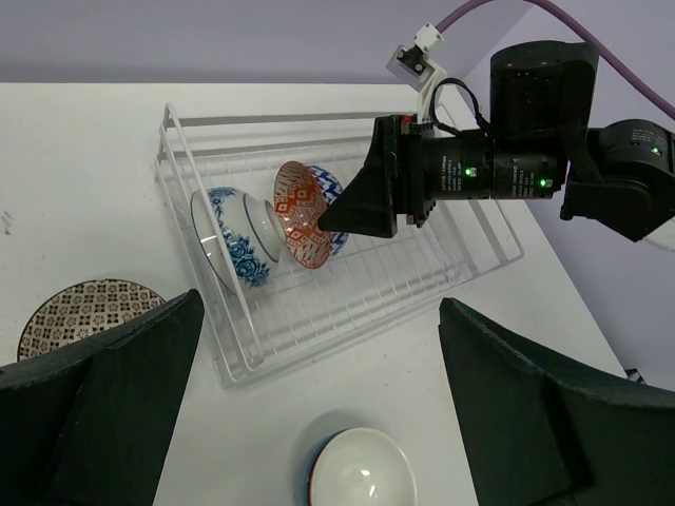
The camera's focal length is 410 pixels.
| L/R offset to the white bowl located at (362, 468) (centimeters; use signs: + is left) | -3.4 |
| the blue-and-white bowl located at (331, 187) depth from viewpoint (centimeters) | 40.6 |
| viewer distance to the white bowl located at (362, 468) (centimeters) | 44.1 |
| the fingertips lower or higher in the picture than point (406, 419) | higher |
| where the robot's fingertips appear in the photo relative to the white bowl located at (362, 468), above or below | above |
